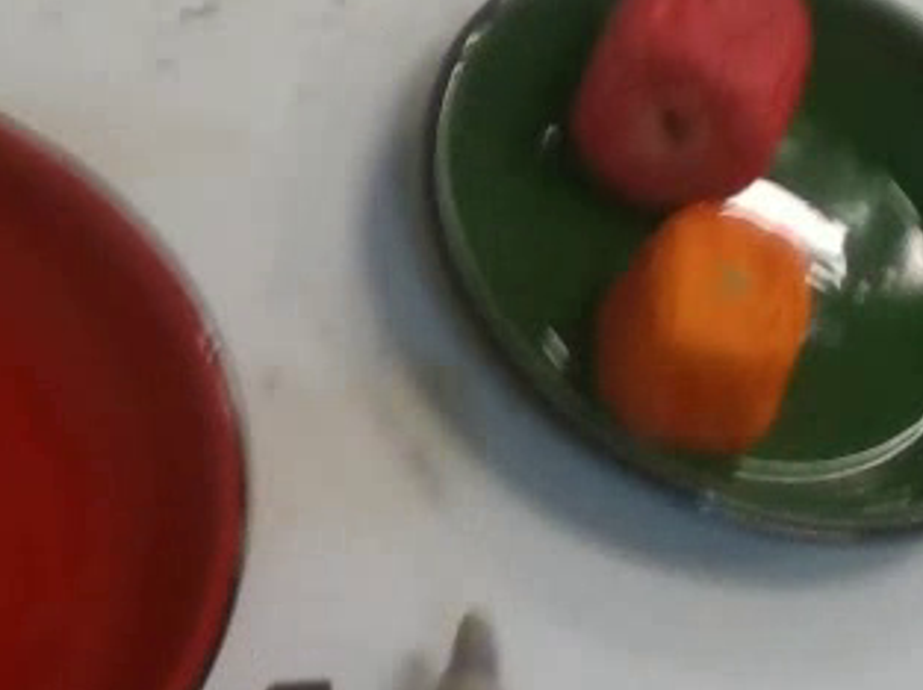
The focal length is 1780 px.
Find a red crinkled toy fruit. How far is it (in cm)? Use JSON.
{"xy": [703, 51], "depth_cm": 53.0}
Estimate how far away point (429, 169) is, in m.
0.524
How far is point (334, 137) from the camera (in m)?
0.560
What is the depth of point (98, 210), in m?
0.482
